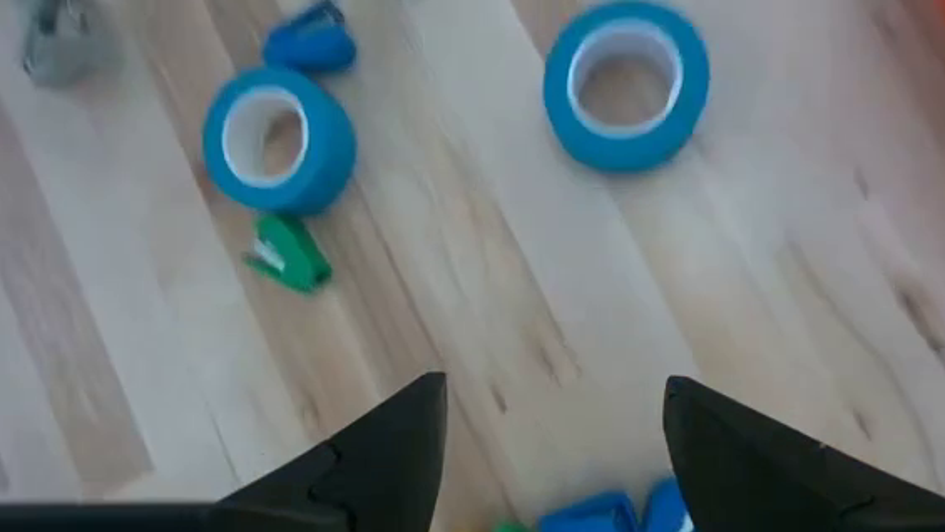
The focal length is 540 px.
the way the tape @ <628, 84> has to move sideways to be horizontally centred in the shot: left.
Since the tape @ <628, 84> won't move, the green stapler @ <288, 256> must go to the right in the image to meet it.
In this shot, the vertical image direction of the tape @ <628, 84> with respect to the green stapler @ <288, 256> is up.
